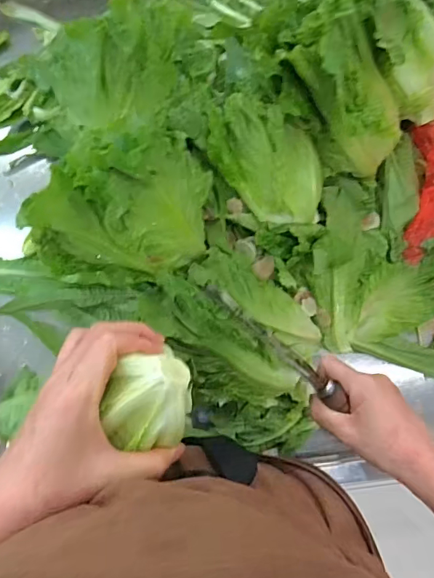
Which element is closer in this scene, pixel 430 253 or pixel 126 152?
pixel 126 152

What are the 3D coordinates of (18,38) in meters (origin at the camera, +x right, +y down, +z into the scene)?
(-0.295, -0.373, 0.660)

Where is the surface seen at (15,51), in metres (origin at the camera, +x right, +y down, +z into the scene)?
(-0.298, -0.351, 0.657)

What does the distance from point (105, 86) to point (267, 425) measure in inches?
17.75

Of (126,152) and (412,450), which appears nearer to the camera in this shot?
(412,450)

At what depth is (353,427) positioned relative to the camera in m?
0.397

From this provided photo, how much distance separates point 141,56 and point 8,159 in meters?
0.280

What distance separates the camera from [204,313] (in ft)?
1.752

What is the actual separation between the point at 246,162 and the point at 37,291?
0.329m

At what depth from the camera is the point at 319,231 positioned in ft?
1.797

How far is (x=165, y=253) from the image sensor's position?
53.2 cm

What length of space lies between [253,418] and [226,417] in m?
0.039

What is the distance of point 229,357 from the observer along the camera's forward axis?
1.796ft

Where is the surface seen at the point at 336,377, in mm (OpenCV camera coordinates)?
(111, 83, 416)

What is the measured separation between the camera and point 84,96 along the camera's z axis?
511 millimetres

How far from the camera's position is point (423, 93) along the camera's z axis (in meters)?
0.538

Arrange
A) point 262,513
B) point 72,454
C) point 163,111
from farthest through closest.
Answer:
point 163,111
point 72,454
point 262,513

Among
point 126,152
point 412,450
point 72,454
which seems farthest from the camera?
point 126,152

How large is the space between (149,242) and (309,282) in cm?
21.7

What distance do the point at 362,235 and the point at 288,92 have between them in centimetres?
21.8

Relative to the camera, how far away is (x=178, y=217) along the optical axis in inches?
20.36

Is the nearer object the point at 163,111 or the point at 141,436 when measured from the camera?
the point at 141,436

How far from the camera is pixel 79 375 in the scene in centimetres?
30.7
